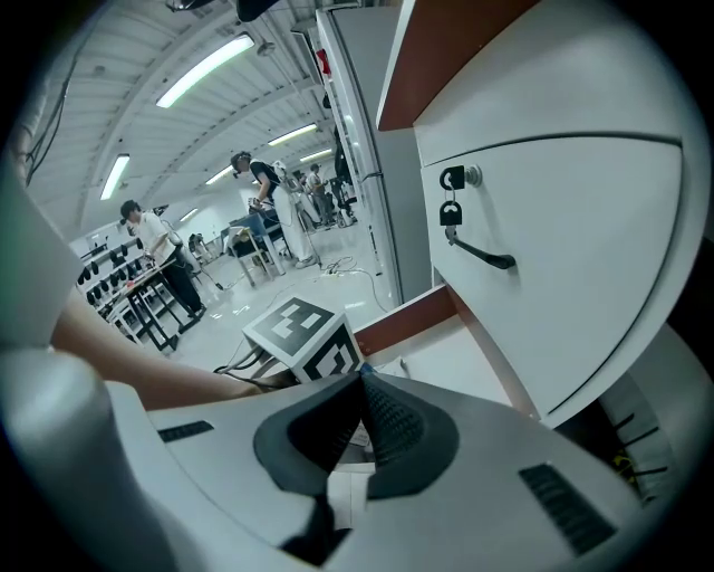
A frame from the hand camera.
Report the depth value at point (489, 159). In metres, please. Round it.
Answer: 0.1 meters
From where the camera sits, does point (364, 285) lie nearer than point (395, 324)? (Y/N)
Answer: N
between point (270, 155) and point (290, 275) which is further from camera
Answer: point (270, 155)
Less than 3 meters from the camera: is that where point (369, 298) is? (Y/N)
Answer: Y
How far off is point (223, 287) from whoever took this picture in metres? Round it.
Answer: 2.5 meters
